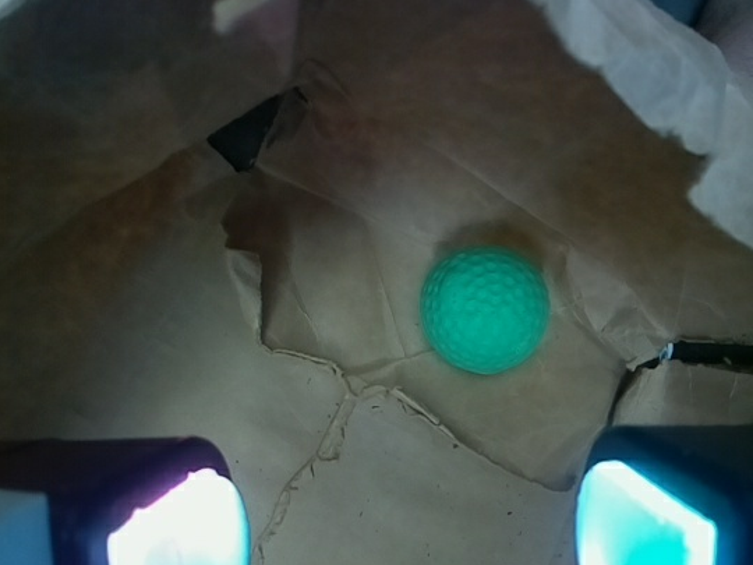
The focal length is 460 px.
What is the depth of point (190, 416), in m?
0.147
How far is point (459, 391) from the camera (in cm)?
15.6
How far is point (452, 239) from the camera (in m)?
0.163
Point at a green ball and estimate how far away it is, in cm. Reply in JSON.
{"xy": [484, 295], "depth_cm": 13.0}
